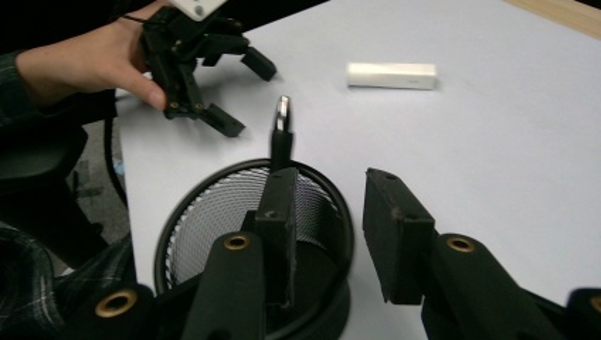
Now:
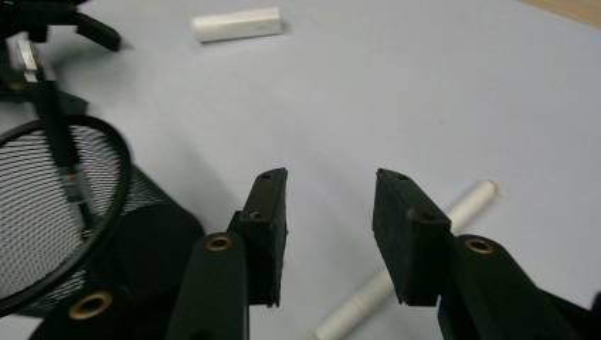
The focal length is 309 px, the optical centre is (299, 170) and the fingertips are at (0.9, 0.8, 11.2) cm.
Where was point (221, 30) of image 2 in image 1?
[373, 78]
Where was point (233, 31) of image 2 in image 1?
[384, 81]
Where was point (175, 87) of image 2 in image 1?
[321, 125]
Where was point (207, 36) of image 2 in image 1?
[357, 81]
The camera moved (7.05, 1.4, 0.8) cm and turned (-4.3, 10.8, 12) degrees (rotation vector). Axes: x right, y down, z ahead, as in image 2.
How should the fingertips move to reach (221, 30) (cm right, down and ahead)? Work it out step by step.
Same point in image 1: (373, 78)
Lens distortion: small
With the camera's turn undone = (373, 78) rotated by (4.3, -10.8, -12) degrees = (292, 47)
Shift in x = 292 − 221 = 71 px
Pixels from centre = 292 − 299 = -7 px
Depth = (focal length × move right − pixels from centre × move ahead) ÷ shift = (309 × 7.05 − (-7) × 0.8) ÷ 71 = (2178.45 − (-5.6)) ÷ 71 = 2184.05 ÷ 71 = 30.8 cm
Right of the camera = (x − centre x) × depth ÷ focal length = (221 − 299) × 30.8 ÷ 309 = -7.8 cm
Down from the camera = (y − centre y) × depth ÷ focal length = (30 − 170) × 30.8 ÷ 309 = -14.0 cm
From the fingertips = (right, down, depth) − fingertips = (-7.8, -14.0, 30.8) − (0.9, 0.8, 11.2) = (-8.7, -14.8, 19.6) cm
Between the fingers? no
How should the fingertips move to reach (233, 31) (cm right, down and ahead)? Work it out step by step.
Same point in image 1: (384, 81)
Lens distortion: small
With the camera's turn undone = (384, 81) rotated by (4.3, -10.8, -12) degrees = (303, 48)
Shift in x = 303 − 233 = 70 px
Pixels from centre = 303 − 299 = 4 px
Depth = (focal length × move right − pixels from centre × move ahead) ÷ shift = (309 × 7.05 − 4 × 0.8) ÷ 70 = (2178.45 − 3.2) ÷ 70 = 2175.25 ÷ 70 = 31.1 cm
Right of the camera = (x − centre x) × depth ÷ focal length = (233 − 299) × 31.1 ÷ 309 = -6.6 cm
Down from the camera = (y − centre y) × depth ÷ focal length = (31 − 170) × 31.1 ÷ 309 = -14.0 cm
From the fingertips = (right, down, depth) − fingertips = (-6.6, -14.0, 31.1) − (0.9, 0.8, 11.2) = (-7.5, -14.8, 19.9) cm
Between the fingers? no
